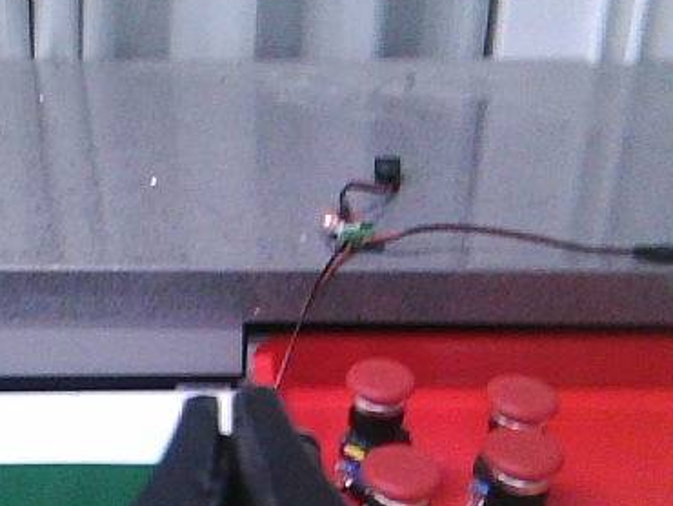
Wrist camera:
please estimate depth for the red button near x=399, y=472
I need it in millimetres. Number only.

423

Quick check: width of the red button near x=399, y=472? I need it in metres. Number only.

0.035

